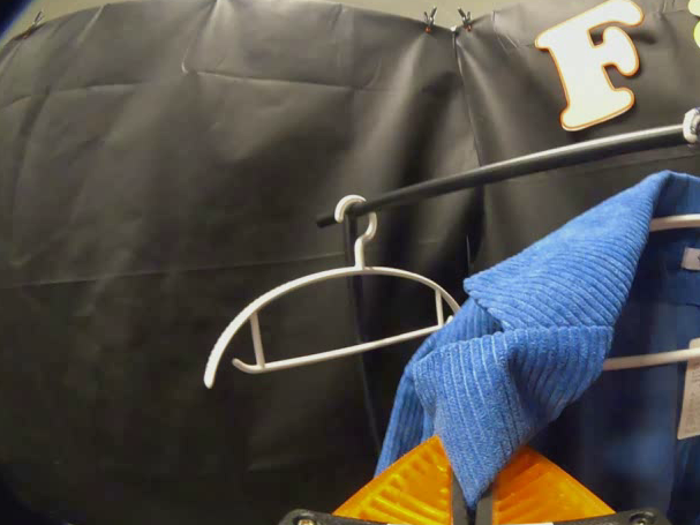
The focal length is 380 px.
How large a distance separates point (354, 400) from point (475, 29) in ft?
3.585

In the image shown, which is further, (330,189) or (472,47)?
(472,47)

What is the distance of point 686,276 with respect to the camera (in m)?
0.151

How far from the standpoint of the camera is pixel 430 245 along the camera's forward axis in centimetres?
73.2

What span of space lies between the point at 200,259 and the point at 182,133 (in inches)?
9.18

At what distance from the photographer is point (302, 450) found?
1.733 feet

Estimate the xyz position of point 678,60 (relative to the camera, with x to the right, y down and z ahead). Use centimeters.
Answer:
(54.6, -43.4, 36.4)

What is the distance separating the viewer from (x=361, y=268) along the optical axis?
0.399 meters

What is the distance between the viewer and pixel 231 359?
51.9cm

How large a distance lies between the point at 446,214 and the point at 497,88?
1.297 feet

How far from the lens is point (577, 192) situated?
1.966 feet

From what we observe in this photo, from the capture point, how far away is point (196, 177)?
0.537m

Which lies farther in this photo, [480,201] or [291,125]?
[480,201]

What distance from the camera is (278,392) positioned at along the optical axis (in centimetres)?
53.4

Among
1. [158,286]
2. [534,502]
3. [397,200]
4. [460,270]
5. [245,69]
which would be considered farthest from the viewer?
[460,270]

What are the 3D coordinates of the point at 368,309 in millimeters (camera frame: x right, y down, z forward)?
(31, 95, 650)

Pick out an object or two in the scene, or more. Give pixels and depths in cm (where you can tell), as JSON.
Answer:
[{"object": "blue ribbed garment", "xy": [543, 344]}, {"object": "black rail", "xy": [543, 159], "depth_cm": 23.6}]

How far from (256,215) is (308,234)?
0.307 ft
